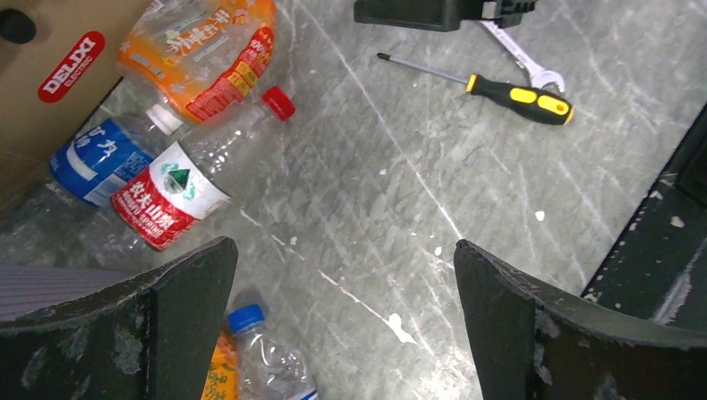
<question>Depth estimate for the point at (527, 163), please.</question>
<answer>38.4 centimeters</answer>
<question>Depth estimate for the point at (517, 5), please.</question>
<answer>24.4 centimeters</answer>
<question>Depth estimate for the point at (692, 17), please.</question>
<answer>39.7 centimeters</answer>
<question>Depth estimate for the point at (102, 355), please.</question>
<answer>7.3 centimeters</answer>
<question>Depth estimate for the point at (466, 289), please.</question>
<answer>13.1 centimeters</answer>
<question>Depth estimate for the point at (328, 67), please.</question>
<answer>40.9 centimeters</answer>
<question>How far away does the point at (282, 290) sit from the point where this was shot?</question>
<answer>37.9 centimeters</answer>
